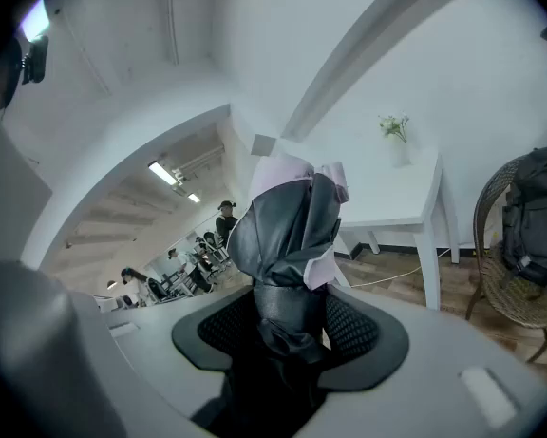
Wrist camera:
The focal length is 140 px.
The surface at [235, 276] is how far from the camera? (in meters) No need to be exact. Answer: Maybe 3.8m.
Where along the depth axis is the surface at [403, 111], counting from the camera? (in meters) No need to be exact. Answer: About 0.5m.
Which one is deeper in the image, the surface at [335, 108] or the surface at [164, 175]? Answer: The surface at [164, 175] is further away.
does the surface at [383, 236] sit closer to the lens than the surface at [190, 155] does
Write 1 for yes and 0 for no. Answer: 1
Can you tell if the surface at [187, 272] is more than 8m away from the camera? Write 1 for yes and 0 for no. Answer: 0
